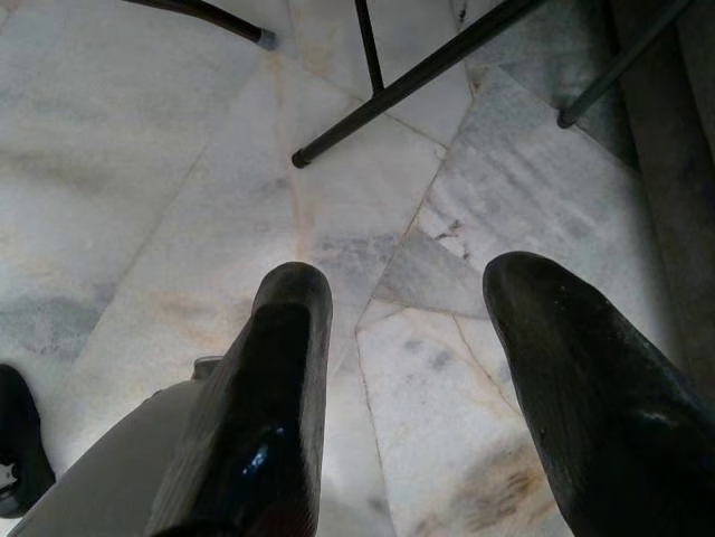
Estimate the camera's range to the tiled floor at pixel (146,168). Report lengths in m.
0.636
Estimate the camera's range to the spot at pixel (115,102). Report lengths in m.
0.640
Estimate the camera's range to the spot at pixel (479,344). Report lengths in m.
0.677
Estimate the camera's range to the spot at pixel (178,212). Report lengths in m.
0.636
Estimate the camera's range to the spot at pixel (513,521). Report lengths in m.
0.665
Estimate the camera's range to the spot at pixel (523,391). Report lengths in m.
0.086
